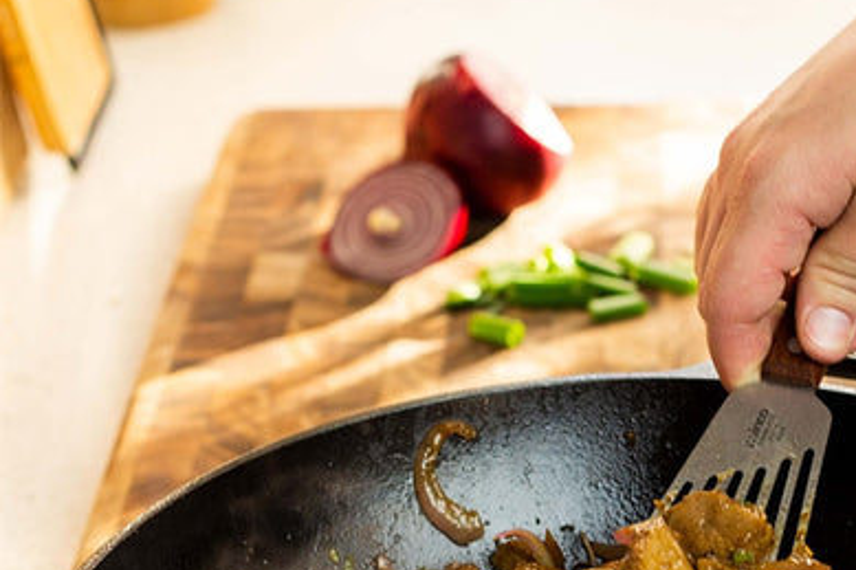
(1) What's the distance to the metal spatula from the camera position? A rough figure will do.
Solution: About 0.76 m from the camera.
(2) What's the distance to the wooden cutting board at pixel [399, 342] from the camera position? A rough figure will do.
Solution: About 1.00 m from the camera.
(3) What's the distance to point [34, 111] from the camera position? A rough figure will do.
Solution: About 1.07 m from the camera.
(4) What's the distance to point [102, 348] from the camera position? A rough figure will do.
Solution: About 1.01 m from the camera.
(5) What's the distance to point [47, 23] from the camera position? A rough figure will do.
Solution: About 1.07 m from the camera.
